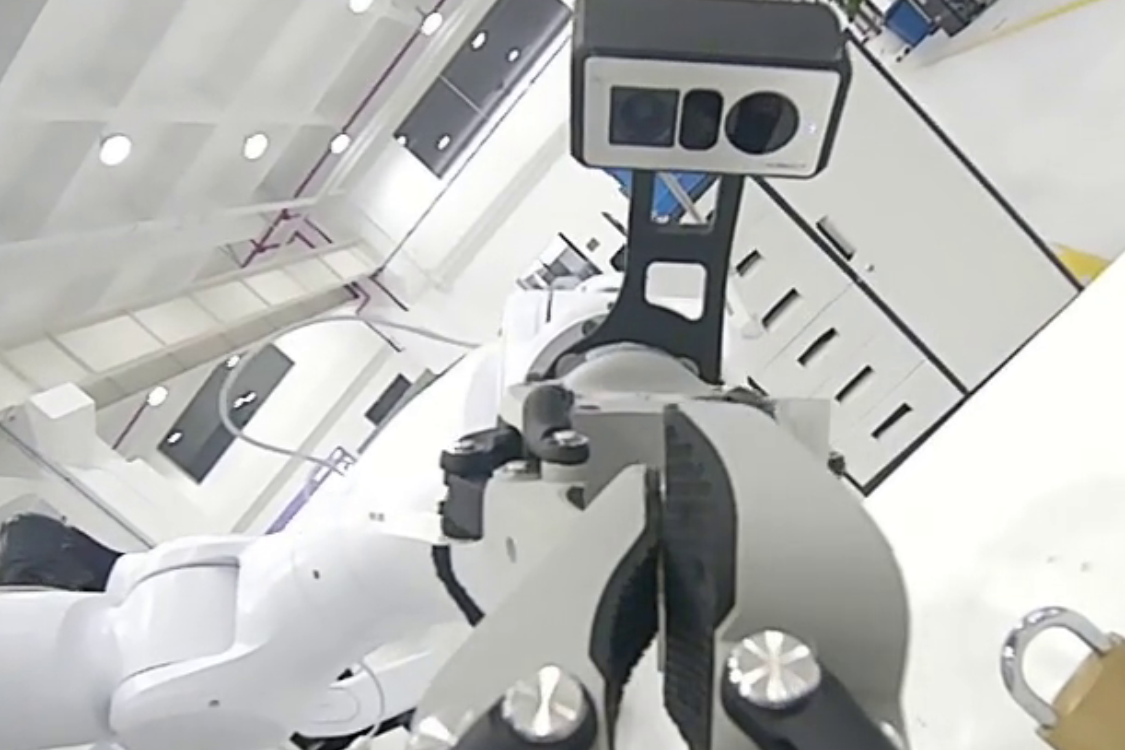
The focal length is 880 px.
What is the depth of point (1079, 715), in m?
0.291
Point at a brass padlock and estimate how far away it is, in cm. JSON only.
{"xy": [1120, 699], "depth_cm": 29.1}
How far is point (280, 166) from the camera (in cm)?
580.8
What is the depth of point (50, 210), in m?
4.506
